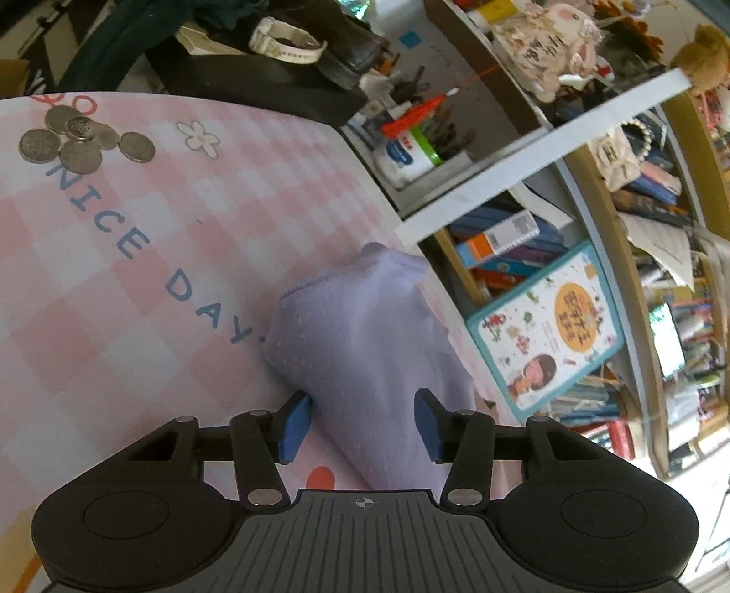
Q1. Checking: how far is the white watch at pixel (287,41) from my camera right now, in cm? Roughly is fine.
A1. 30 cm.

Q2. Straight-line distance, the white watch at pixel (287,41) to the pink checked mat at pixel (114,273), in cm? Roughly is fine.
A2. 37 cm.

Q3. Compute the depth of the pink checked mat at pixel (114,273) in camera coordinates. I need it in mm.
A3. 109 mm.

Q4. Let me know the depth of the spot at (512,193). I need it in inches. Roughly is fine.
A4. 19 in.

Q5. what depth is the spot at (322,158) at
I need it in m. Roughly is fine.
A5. 0.36 m.

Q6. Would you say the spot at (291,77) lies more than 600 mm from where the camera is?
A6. No.

